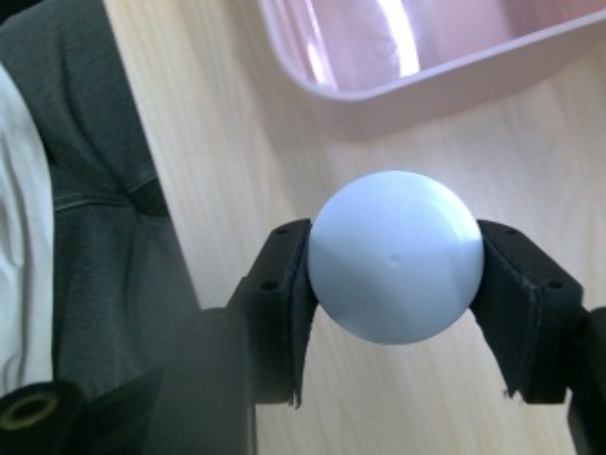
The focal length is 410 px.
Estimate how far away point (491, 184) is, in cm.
26.1
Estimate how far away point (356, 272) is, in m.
0.090
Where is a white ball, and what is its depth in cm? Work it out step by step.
Position in the image: (396, 249)
Opposite edges: (395, 171), (395, 344)
Size in pixels = 344 - 171 = 173 px
True size ~ 3.8 cm
Depth = focal length * true size / size in pixels = 410 * 3.8 / 173 = 9.0 cm
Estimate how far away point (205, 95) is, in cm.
26.4
